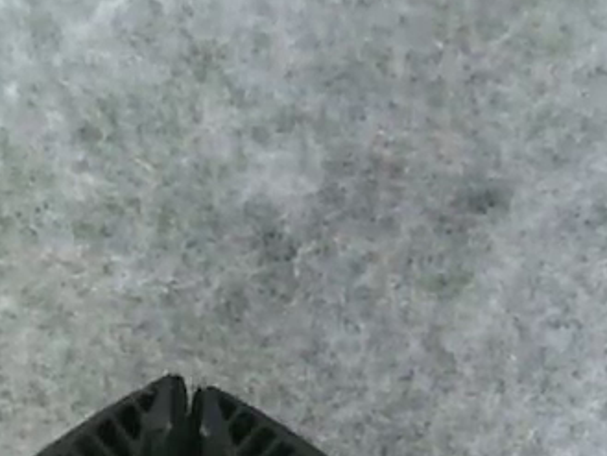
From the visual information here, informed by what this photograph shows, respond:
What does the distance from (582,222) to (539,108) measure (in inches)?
0.87

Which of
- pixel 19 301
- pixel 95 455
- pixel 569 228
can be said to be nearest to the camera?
pixel 95 455

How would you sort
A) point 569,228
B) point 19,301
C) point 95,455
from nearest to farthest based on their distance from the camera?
point 95,455, point 19,301, point 569,228

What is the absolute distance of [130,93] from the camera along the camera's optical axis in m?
0.14

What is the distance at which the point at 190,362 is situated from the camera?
0.14 m

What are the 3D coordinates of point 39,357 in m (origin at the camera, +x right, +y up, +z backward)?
(-0.044, -0.022, -0.137)

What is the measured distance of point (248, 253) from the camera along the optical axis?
0.14 metres

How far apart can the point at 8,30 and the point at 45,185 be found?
26 millimetres

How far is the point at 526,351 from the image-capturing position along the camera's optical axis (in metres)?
0.15

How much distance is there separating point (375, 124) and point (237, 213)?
0.03m

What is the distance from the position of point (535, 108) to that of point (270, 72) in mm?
48

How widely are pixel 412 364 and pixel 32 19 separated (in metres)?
0.09

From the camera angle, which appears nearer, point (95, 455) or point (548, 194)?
point (95, 455)

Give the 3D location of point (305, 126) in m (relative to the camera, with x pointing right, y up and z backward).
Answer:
(0.000, 0.018, -0.146)

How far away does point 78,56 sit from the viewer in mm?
138

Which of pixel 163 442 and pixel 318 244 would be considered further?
pixel 318 244

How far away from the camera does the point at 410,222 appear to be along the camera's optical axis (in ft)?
0.49

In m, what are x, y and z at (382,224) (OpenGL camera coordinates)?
(0.014, 0.001, -0.149)

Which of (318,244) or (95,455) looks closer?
(95,455)

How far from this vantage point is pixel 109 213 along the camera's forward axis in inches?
5.48

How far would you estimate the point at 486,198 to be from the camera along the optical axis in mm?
153

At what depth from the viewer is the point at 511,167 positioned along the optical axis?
0.506 feet

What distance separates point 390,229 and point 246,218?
0.084 feet
